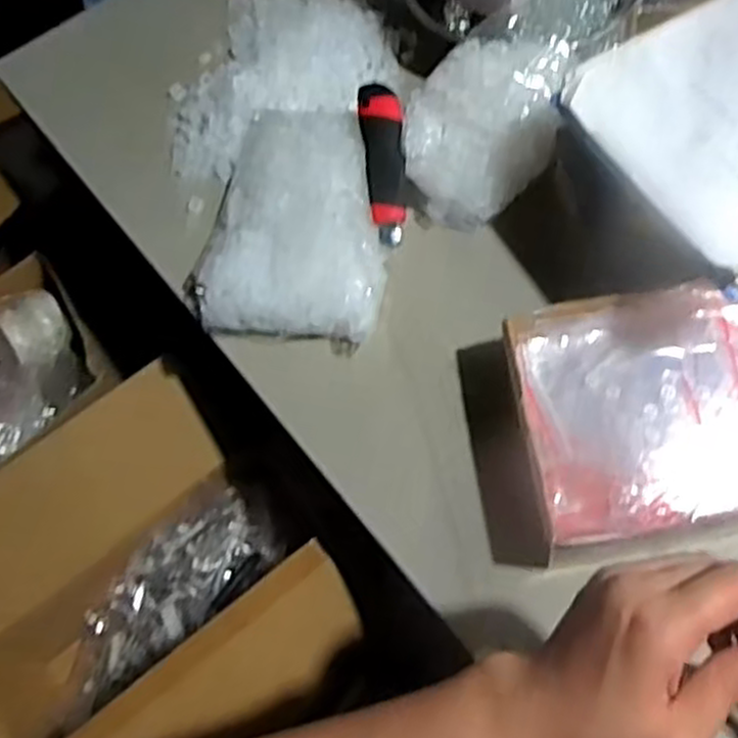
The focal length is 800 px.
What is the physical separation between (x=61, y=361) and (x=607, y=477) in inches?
29.83

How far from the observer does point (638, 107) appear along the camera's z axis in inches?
21.75

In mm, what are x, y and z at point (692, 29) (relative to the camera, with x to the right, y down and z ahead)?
(249, -261, 569)

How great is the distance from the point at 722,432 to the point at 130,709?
19.55 inches

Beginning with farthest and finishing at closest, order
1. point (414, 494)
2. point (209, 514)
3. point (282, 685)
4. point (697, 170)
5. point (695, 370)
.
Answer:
point (209, 514)
point (282, 685)
point (414, 494)
point (695, 370)
point (697, 170)

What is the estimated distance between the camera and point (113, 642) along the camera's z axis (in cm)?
86.6

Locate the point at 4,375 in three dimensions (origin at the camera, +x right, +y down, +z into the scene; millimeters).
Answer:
(-449, 3, 1071)

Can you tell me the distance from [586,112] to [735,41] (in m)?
0.13

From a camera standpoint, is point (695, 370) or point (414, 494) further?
point (414, 494)

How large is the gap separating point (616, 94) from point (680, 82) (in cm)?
4.8

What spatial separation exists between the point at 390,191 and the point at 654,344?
0.862 feet

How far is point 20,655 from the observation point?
85.6 centimetres

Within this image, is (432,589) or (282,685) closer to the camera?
(432,589)

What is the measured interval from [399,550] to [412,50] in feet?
1.67

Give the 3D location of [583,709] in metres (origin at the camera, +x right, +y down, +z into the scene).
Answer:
(0.093, 0.145, 0.354)

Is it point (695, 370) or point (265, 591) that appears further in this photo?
point (265, 591)

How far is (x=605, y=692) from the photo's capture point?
0.35m

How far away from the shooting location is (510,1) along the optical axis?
69.4cm

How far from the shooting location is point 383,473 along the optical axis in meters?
0.65

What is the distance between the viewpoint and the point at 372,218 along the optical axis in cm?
68.1

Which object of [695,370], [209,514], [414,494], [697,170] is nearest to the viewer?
[697,170]

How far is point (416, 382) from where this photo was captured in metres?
0.67

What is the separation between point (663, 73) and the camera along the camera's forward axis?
1.835 ft
